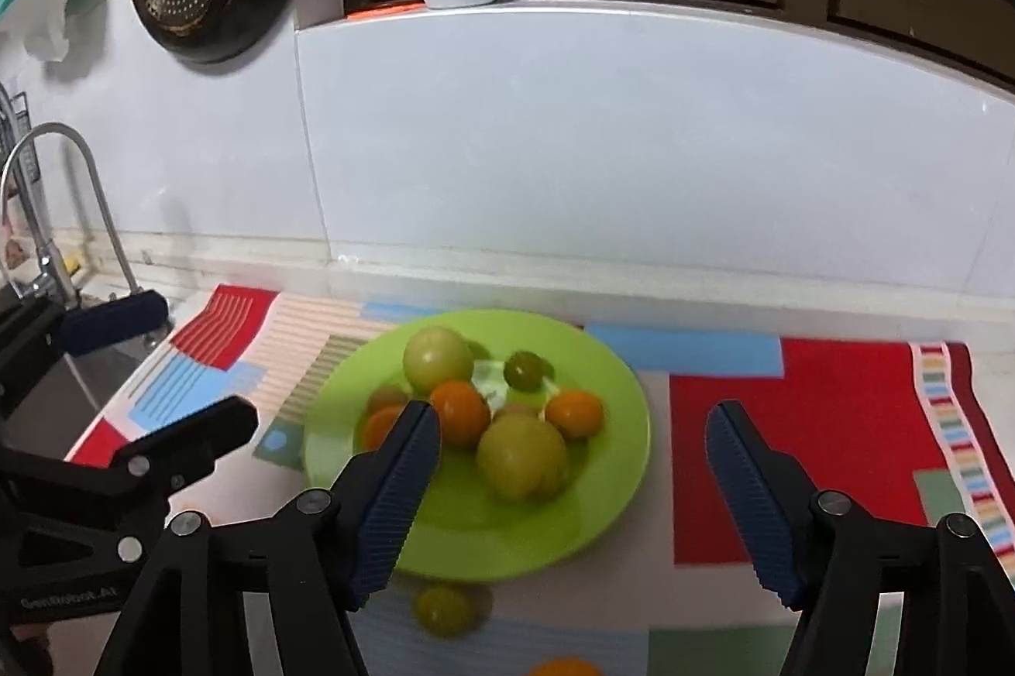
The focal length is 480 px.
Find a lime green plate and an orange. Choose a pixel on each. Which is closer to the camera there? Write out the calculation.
Lime green plate: at (469, 535), depth: about 22.1 cm
Orange: at (576, 413), depth: about 27.3 cm
Compare the depths: 22.1 < 27.3
Closer to the camera: lime green plate
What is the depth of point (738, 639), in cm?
17.6
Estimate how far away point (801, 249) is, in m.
0.341
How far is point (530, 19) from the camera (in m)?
0.276
